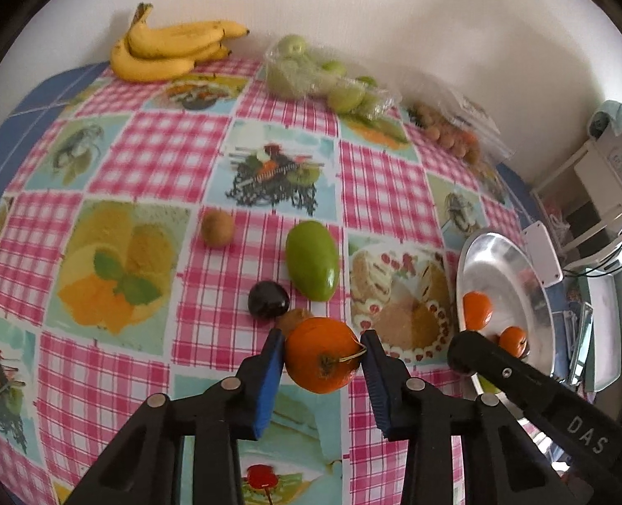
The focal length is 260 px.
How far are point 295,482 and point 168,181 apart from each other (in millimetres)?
249

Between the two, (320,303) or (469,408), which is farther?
(320,303)

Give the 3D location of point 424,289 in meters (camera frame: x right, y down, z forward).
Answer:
(0.104, 0.033, 0.216)

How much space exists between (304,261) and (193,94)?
0.863 ft

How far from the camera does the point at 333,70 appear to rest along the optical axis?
304 millimetres

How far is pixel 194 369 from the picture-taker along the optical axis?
0.135 meters

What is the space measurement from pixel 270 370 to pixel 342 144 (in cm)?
25.3

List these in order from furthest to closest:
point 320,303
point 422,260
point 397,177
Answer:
point 397,177 → point 422,260 → point 320,303

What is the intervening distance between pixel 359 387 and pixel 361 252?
4.27 inches

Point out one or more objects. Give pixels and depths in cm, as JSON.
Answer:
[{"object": "round orange tangerine", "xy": [320, 359], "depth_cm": 10.3}]

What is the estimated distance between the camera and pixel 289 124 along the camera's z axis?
0.260 meters

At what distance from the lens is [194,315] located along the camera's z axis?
0.496 feet

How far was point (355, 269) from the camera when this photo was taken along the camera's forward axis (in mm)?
204

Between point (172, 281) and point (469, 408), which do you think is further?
point (172, 281)

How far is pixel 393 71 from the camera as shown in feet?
1.139

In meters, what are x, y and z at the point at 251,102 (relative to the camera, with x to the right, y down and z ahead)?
(-0.073, -0.181, 0.263)

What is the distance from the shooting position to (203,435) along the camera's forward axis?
5.1 cm

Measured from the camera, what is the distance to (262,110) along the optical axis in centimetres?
26.0
